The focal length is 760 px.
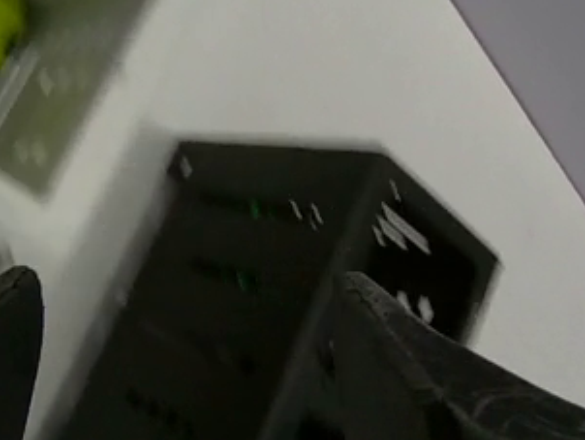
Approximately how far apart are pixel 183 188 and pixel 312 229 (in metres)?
0.093

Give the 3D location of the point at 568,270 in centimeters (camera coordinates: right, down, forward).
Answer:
(23.8, 4.3, 68.8)

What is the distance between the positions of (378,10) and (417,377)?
0.417 metres

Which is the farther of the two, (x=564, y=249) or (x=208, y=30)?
(x=564, y=249)

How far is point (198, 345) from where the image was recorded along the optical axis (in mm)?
306

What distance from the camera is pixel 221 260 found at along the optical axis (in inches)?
12.71

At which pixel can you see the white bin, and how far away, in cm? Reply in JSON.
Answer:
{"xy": [93, 0], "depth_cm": 24.0}

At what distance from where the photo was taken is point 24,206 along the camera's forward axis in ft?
0.639

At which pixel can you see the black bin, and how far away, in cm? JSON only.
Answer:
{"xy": [227, 349], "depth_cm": 29.6}

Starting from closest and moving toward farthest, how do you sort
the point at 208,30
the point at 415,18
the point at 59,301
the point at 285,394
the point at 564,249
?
the point at 285,394, the point at 59,301, the point at 208,30, the point at 415,18, the point at 564,249

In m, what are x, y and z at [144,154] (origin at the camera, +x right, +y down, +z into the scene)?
(-0.074, -0.033, 0.372)

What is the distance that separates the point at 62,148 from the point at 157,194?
6.80 inches

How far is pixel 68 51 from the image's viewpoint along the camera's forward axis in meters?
0.242

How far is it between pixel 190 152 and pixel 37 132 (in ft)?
0.492

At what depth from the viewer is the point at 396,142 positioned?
50.7 cm

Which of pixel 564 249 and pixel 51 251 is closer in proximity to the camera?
pixel 51 251

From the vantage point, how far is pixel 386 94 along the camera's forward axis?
19.52 inches

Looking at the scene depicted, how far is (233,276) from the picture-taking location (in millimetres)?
314

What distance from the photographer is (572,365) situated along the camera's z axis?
71.3cm
